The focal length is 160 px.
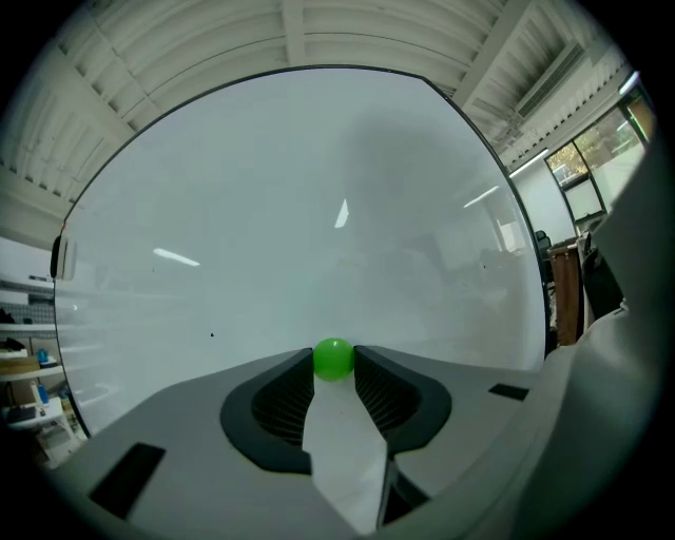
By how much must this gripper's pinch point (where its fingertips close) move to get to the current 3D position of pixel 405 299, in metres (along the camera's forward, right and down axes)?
(0.004, 0.045, -0.030)

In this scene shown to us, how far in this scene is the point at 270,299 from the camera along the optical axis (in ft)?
0.356

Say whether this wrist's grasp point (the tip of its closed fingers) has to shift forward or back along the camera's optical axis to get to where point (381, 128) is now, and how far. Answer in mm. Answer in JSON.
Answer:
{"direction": "forward", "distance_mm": 33}

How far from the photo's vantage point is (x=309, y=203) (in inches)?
4.76

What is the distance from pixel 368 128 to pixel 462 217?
140 mm

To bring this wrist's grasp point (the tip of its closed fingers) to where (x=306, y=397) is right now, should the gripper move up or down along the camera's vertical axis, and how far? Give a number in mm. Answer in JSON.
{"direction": "down", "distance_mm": 28}

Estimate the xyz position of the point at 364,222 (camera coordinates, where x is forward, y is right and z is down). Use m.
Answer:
(0.123, 0.023, -0.037)

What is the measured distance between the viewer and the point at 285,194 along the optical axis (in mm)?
121

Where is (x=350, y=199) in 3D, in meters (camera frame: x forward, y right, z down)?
(0.125, 0.013, -0.057)

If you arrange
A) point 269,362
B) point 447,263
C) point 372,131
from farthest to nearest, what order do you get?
point 372,131, point 447,263, point 269,362

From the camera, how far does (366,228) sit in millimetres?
122

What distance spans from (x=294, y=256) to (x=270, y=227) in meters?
0.032

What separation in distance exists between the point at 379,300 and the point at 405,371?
0.184 ft

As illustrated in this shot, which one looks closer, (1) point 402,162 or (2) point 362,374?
(2) point 362,374

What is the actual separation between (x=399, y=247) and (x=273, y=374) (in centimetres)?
11.9

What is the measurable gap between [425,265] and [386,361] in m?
0.081

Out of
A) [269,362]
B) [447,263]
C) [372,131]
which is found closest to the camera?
[269,362]

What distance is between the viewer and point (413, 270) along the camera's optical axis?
11.8cm

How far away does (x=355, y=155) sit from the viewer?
133 mm

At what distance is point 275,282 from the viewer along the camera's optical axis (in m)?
0.111

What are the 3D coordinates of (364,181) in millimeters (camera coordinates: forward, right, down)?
(129, 26, -76)

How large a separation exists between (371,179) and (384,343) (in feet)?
0.453

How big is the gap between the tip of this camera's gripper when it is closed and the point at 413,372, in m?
0.057

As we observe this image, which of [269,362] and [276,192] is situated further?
[276,192]

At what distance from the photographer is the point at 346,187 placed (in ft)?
0.416

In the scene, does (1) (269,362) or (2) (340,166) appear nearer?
(1) (269,362)

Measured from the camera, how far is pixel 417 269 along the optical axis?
118 millimetres
